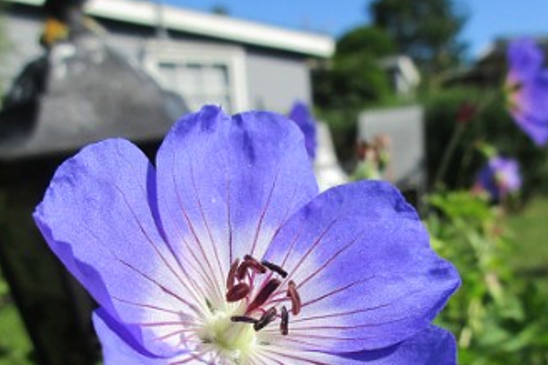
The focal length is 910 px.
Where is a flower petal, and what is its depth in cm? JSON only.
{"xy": [115, 239], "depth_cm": 10.4}
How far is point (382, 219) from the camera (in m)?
0.11
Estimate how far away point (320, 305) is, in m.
0.12
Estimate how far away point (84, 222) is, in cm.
9.9
